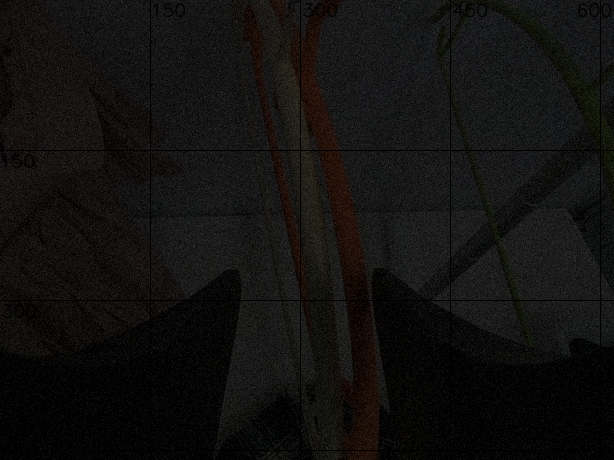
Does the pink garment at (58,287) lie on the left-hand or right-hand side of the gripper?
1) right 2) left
2

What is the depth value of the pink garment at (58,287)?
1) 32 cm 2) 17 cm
2

